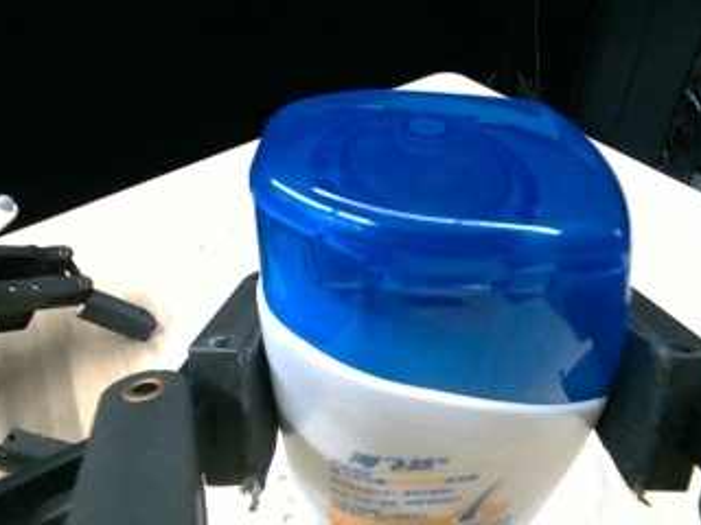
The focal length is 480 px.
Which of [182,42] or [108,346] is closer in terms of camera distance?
[108,346]

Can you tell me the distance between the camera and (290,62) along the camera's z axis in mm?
837

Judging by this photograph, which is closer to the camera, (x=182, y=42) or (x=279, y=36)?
(x=182, y=42)

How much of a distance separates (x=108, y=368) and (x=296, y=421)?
26.7 cm

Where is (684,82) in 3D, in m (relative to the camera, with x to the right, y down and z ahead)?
(0.754, -0.408, 1.018)

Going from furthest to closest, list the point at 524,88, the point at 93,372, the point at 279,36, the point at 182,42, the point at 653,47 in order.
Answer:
the point at 524,88
the point at 653,47
the point at 279,36
the point at 182,42
the point at 93,372

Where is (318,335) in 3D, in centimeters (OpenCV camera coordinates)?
(-0.4, 1.0, 6.5)

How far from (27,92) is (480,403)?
776mm

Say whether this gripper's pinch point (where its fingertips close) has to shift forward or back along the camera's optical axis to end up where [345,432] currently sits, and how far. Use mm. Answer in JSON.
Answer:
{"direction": "back", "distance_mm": 41}

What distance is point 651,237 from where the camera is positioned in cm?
32.3

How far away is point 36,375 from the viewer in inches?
11.92

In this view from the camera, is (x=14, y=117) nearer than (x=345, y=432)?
No

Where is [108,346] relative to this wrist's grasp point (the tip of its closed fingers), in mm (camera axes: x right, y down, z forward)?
(-170, 47, 201)

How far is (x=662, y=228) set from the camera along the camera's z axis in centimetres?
32.8

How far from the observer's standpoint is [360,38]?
0.896 m

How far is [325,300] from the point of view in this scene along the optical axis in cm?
6.2

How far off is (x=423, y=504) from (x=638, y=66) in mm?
1299

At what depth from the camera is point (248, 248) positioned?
0.364 metres

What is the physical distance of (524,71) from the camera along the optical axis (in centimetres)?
125.0

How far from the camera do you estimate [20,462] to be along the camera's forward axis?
224 millimetres

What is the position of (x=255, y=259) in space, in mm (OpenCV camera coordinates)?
(-69, -2, 354)

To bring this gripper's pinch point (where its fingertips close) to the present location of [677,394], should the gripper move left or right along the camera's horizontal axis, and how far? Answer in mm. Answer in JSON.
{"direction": "right", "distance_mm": 31}

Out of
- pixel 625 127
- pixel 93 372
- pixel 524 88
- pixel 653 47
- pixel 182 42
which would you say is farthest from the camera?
pixel 524 88

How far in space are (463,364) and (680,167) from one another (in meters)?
1.536

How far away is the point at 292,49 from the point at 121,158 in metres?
0.334

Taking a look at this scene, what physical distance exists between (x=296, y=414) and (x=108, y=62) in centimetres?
75.3

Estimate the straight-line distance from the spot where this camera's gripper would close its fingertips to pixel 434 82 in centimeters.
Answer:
47.1
